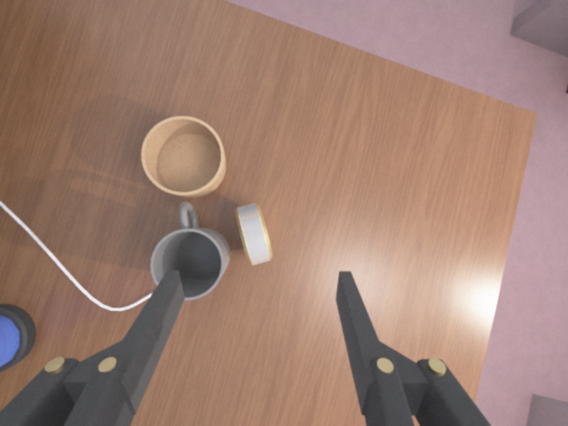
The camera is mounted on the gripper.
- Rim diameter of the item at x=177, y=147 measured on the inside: 4.0 inches
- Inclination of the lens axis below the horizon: 83°
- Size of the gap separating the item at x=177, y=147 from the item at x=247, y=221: 1.8 inches
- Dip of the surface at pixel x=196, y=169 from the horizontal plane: 0°
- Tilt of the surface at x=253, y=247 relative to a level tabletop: 21°
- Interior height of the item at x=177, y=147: 2.2 inches
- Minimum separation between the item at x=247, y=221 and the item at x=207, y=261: 1.0 inches
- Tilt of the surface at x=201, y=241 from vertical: 90°
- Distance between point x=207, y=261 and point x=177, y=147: 7.2 inches
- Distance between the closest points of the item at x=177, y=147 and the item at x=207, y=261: 0.4 inches
